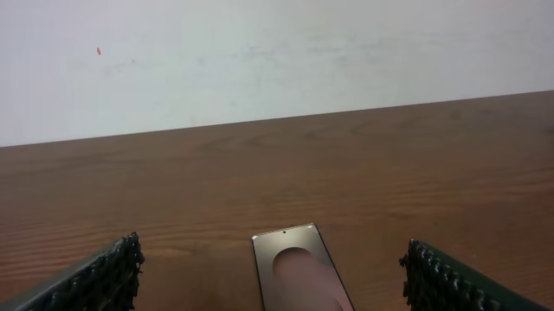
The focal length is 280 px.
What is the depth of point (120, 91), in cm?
54.6
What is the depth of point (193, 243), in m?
0.323
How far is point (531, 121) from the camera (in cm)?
57.5
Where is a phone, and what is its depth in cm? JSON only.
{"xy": [300, 283], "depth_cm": 27.4}
